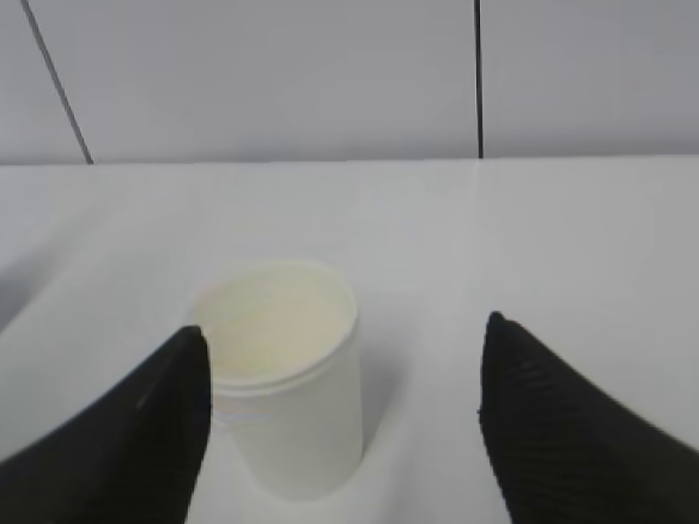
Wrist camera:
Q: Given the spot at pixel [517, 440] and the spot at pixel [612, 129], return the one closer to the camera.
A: The nearer to the camera, of the spot at pixel [517, 440] and the spot at pixel [612, 129], is the spot at pixel [517, 440].
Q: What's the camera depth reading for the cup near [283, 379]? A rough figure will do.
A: The cup near [283, 379] appears at a camera distance of 21 centimeters.
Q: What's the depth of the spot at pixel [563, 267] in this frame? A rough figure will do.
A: From the look of it, the spot at pixel [563, 267] is 36 centimeters from the camera.
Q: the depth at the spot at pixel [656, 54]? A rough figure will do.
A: The spot at pixel [656, 54] appears at a camera distance of 43 centimeters.
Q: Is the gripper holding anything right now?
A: It doesn't seem to be holding anything, as its two dark fingers are spread wide apart, though one of them overlaps the edge of the cup in this view.
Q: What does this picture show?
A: A plain white cup stands on a light surface in front of a pale wall or panel with thin dark lines, while two dark, blurry gripper fingers reach in from the bottom of the view.
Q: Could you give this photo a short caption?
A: A white cup on a pale surface, seen between two dark gripper fingers.
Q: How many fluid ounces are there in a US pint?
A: There are 16 US fluid ounces in a US pint.
